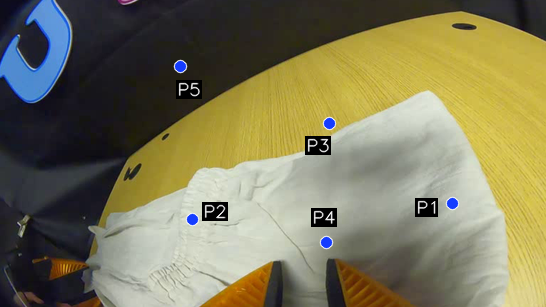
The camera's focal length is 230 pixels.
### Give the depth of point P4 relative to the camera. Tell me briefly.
It's roughly 14.1 centimeters from the lens.

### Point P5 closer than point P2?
No

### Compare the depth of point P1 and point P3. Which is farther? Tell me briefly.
point P3

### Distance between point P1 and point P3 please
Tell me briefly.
Best guess: 17.6 centimeters.

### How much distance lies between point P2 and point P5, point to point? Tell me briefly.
That's roughly 36.0 centimeters.

